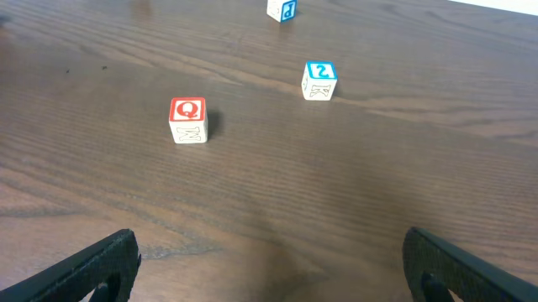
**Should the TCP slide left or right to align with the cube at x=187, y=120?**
left

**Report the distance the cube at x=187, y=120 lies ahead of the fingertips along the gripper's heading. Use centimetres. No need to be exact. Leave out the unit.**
15

